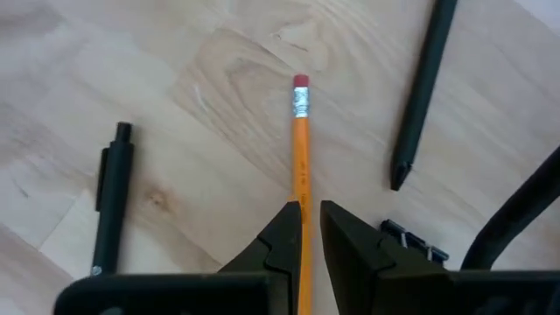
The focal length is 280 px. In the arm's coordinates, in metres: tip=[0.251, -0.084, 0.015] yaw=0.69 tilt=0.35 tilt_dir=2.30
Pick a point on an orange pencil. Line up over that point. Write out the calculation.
Orange pencil: pixel (302, 178)
Spot straight below the gripper: (304, 201)
Error right in the image ≈ -0.001 m
Error up in the image ≈ 0.010 m
Image right, in the arm's axes = (cos(yaw), sin(yaw)) = (cos(0.69), sin(0.69)) = (0.771, 0.637)
Image up, in the arm's axes = (-sin(yaw), cos(yaw)) = (-0.637, 0.771)
Move = error right × image right + error up × image up = -0.001 × (0.771, 0.637) + 0.010 × (-0.637, 0.771) = (-0.007, 0.007) m
New position = tip + move = (0.251, -0.084) + (-0.007, 0.007) = (0.244, -0.077) m
Length of the move = √((-0.007)² + 0.007²) = 0.010 m
Lined up already (within 0.02 m)? 0.010 < 0.02, so yes
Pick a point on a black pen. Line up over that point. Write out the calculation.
Black pen: pixel (424, 94)
Spot straight below the gripper: (304, 201)
Error right in the image ≈ 0.055 m
Error up in the image ≈ 0.049 m
Image right, in the arm's axes = (cos(yaw), sin(yaw)) = (cos(0.69), sin(0.69)) = (0.771, 0.637)
Image up, in the arm's axes = (-sin(yaw), cos(yaw)) = (-0.637, 0.771)
Move = error right × image right + error up × image up = 0.055 × (0.771, 0.637) + 0.049 × (-0.637, 0.771) = (0.011, 0.073) m
New position = tip + move = (0.251, -0.084) + (0.011, 0.073) = (0.262, -0.011) m
Length of the move = √(0.011² + 0.073²) = 0.074 m
Lined up already (within 0.02 m)? 0.074 ≥ 0.02, so no
